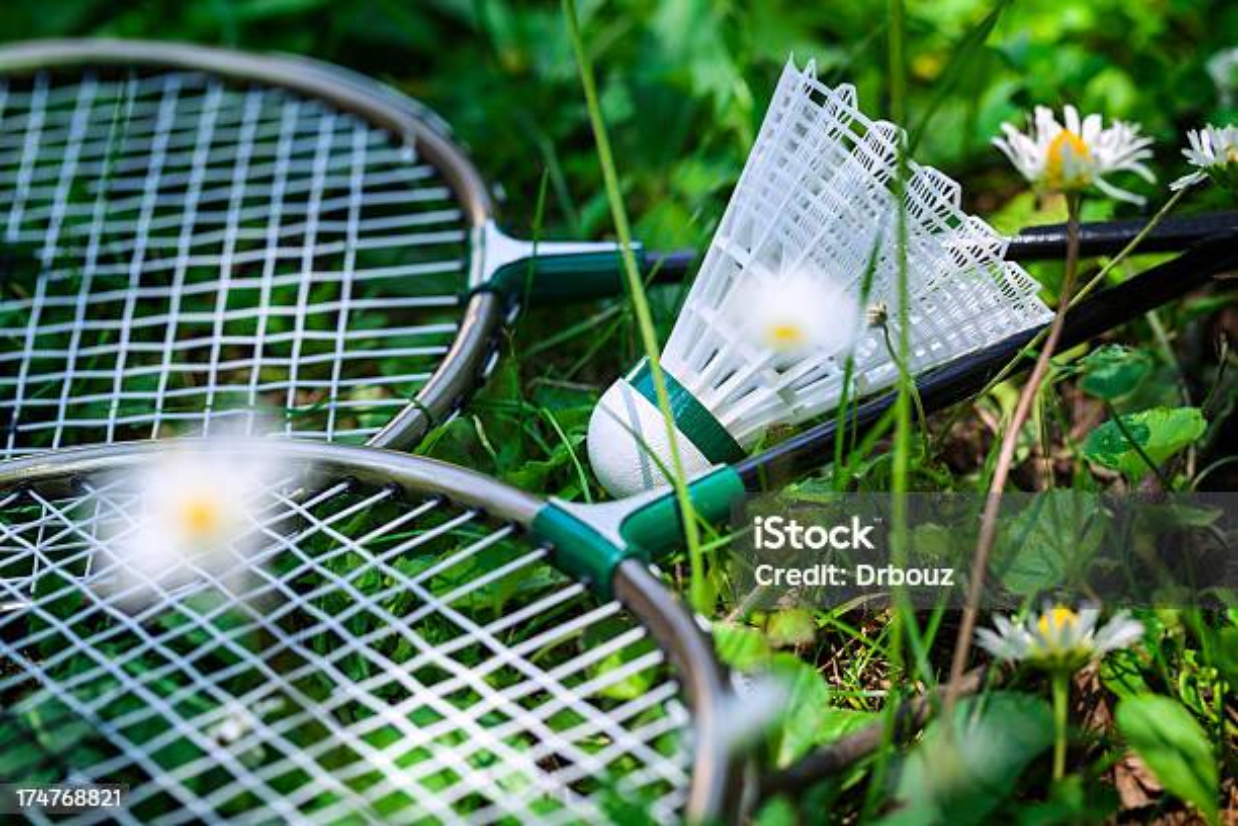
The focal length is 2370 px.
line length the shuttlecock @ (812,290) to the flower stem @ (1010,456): 46 millimeters
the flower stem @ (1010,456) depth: 391 millimeters
